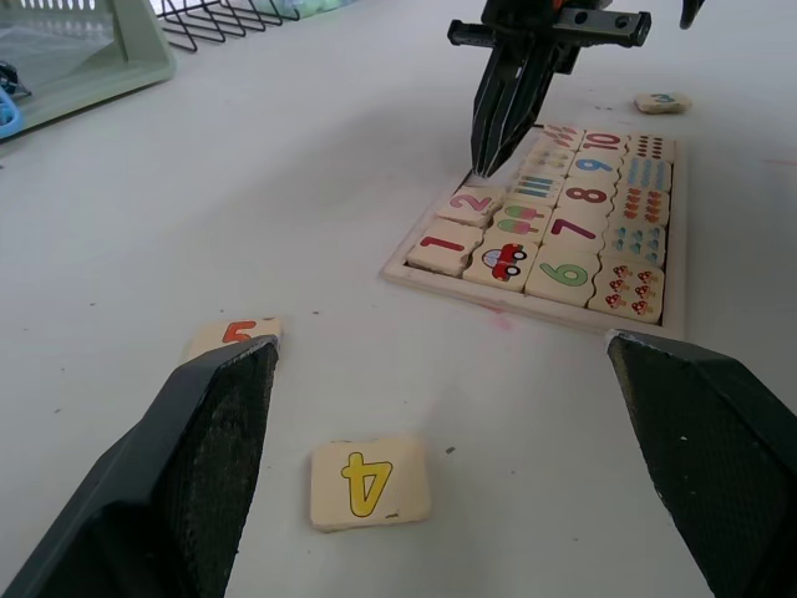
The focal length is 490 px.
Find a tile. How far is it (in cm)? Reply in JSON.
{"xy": [366, 485], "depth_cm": 14.5}
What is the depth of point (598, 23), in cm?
22.4
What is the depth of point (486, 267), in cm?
22.2
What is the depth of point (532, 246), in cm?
23.3
